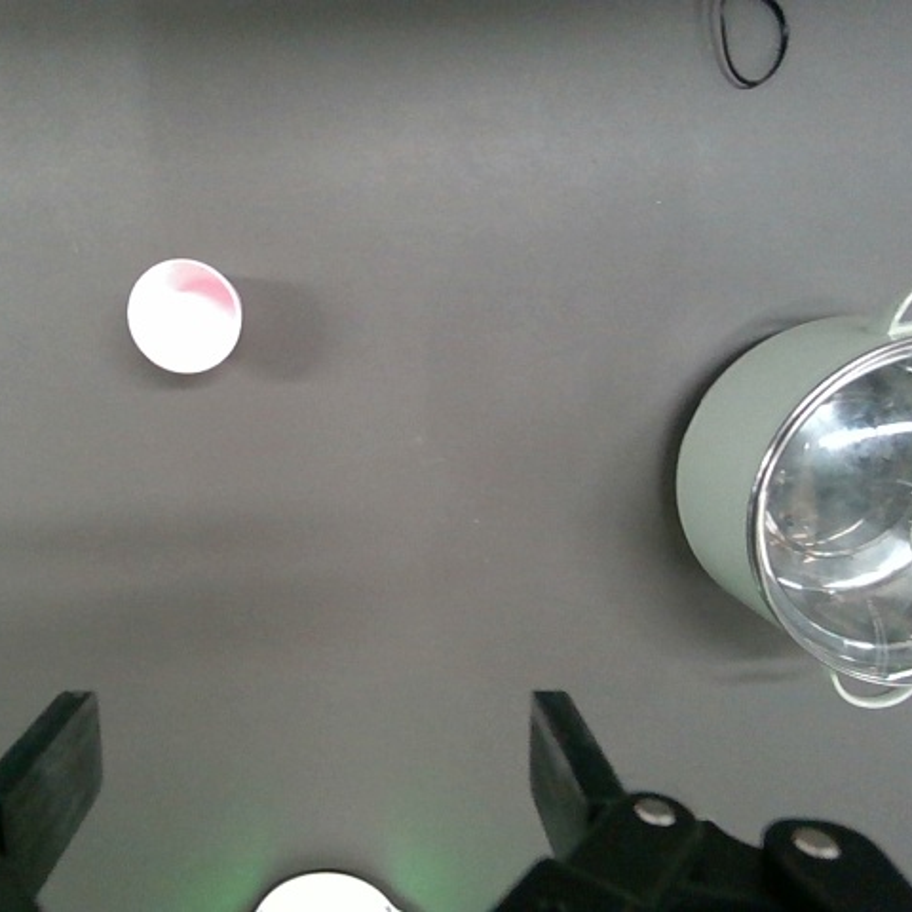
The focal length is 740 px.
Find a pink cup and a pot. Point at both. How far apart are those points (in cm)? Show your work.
Pink cup: pixel (185, 316), depth ≈ 54.8 cm
Pot: pixel (726, 474), depth ≈ 52.3 cm
Difference across the image ≈ 40.9 cm
Depth difference = 54.8 - 52.3 = 2.5 cm
Straight-line distance = sqrt(difference across the image^2 + depth difference^2) = sqrt(40.9^2 + 2.5^2) = 41.0 cm
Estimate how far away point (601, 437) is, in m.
0.608
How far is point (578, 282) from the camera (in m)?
0.579
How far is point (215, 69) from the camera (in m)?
0.542
